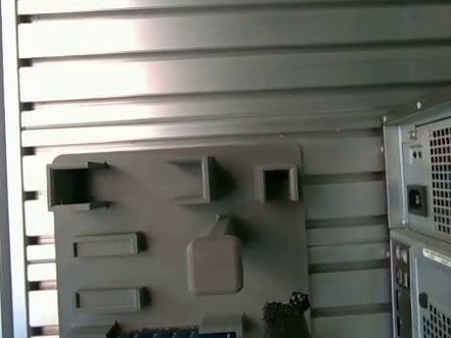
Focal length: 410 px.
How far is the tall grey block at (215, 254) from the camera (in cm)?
21.6
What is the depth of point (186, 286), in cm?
34.9
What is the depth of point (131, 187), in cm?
35.1
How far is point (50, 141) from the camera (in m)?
0.358
